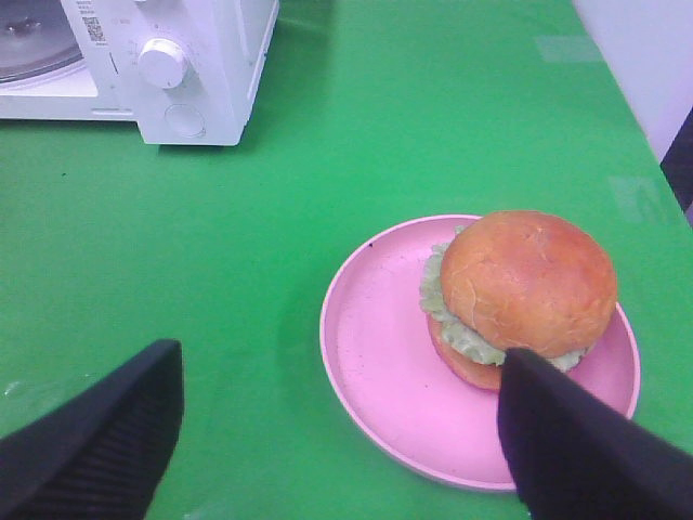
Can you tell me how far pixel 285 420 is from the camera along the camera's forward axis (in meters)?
0.35

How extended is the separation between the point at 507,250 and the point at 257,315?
0.624ft

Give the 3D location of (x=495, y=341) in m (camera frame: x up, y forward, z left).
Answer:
(-0.058, 0.314, -0.086)

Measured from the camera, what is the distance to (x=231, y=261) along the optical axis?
43.8 cm

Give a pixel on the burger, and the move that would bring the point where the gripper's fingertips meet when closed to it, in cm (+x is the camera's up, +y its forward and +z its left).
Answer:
(520, 298), offset (0.7, 18.6, -9.1)

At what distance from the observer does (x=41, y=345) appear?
0.40 m

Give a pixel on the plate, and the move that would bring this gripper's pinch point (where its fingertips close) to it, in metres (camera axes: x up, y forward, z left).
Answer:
[379, 359], offset (-0.042, 0.256, -0.017)

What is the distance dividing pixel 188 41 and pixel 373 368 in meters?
0.29

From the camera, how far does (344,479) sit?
32.4 cm

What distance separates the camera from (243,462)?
33.4 centimetres

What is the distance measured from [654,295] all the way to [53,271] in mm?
464

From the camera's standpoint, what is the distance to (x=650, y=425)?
3.25 inches

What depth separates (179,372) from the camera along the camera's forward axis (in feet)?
0.35

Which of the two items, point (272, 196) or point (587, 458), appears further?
point (272, 196)

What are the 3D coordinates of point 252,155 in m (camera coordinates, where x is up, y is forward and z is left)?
(0.083, 0.524, 0.091)

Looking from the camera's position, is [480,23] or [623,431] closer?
[623,431]

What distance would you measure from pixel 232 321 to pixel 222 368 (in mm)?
39

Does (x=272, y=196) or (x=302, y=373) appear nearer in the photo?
(x=302, y=373)

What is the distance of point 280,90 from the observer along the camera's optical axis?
0.59m
